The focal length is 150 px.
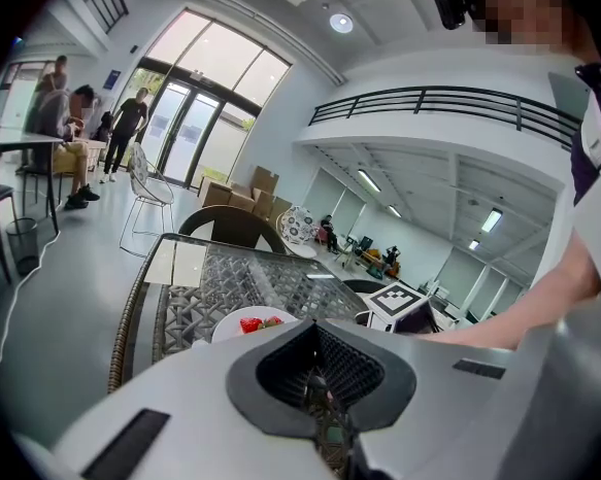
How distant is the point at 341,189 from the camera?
15.596ft

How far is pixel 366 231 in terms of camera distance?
598.0cm

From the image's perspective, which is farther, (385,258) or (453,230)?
(385,258)

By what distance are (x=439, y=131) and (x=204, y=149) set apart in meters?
3.955

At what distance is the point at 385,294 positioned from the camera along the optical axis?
0.590 feet

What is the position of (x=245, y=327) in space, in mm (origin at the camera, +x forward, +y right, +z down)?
(213, -85, 132)

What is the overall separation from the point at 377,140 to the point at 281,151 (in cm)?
222.5

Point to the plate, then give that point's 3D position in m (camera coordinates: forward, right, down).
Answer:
[227, 326], at (0.204, -0.111, 0.127)

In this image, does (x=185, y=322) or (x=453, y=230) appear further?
(x=453, y=230)

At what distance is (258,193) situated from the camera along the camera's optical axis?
3.024 metres

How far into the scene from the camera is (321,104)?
10.499 feet

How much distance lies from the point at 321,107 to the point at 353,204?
3.255 m

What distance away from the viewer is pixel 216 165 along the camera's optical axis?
119.33 inches

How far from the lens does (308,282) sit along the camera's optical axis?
0.476m

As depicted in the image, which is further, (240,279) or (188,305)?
(240,279)

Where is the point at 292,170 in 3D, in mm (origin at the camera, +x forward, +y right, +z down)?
(3675, -217, -1719)

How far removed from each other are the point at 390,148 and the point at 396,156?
0.207m

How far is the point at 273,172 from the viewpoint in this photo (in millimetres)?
3482
